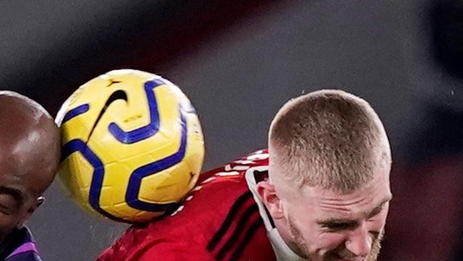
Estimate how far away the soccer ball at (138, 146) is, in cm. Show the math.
Edge pixels: (129, 69), (129, 224)
Actual size: about 21.1 cm
Size in the image = 224 - 69 = 155 px
Focal length: about 9490 px
Distance = focal length * actual size / size in the image = 9490 * 21.1 / 155 = 1291.9 cm
